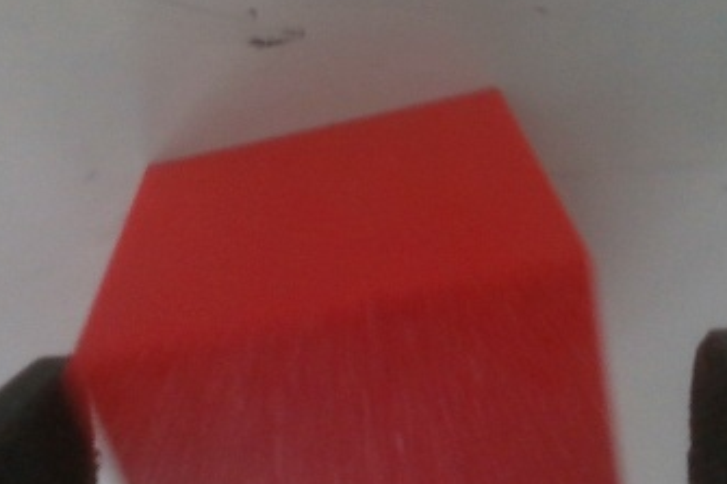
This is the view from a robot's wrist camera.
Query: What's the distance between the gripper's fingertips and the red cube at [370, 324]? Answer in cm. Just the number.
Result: 2.7
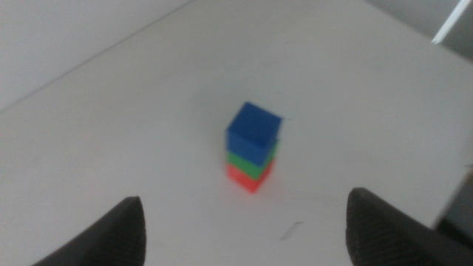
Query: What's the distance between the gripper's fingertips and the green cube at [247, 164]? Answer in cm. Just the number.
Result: 31.5
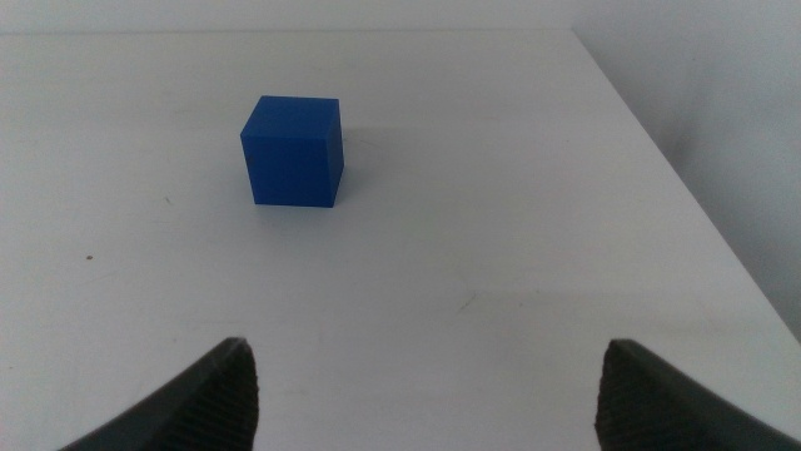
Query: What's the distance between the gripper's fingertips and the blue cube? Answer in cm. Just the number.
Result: 24.3
